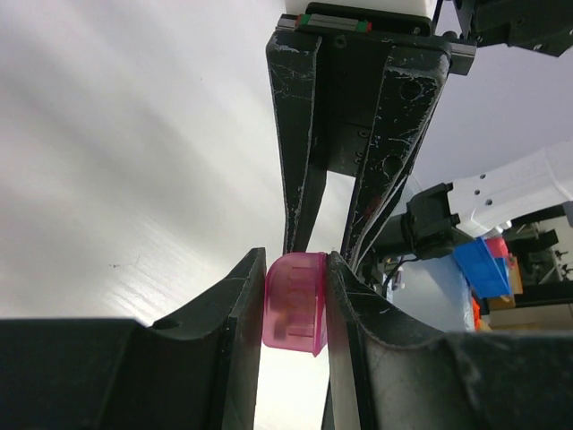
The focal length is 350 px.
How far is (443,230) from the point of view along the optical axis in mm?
449

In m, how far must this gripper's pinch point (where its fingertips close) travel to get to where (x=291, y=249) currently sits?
0.028

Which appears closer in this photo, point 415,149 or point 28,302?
point 415,149

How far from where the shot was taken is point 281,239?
1.282ft

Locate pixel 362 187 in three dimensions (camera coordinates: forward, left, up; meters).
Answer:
(0.156, -0.032, 0.012)

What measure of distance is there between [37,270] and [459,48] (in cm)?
24.5

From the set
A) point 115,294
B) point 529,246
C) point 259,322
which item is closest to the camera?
point 259,322

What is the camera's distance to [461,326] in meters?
0.832

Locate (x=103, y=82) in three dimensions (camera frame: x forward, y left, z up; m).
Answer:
(0.268, 0.145, 0.103)

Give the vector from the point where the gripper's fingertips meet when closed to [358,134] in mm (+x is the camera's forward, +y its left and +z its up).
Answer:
(27, -33, 60)

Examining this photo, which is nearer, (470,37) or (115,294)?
(470,37)

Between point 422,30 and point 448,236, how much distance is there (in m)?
0.370

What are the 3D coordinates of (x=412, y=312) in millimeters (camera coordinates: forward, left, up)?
(618, -215, -171)

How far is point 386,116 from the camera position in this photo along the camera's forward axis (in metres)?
0.136

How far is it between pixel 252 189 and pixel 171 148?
0.100 metres

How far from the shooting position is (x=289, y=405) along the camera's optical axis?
0.336 m

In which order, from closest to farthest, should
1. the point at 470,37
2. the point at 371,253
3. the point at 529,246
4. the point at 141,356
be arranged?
1. the point at 141,356
2. the point at 470,37
3. the point at 371,253
4. the point at 529,246

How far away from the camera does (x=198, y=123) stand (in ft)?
1.105

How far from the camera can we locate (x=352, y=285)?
0.339ft

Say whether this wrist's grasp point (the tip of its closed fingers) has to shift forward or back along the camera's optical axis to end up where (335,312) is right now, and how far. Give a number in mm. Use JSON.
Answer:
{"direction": "back", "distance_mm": 57}

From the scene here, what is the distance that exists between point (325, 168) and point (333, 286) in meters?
0.107

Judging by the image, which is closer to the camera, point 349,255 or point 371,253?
point 349,255

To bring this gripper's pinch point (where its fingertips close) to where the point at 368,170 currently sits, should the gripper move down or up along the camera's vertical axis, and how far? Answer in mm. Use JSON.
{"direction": "up", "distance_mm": 39}

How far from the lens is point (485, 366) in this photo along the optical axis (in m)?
0.031

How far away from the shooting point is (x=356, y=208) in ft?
0.526

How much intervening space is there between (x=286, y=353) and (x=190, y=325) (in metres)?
0.303

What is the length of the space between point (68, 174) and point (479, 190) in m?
0.422
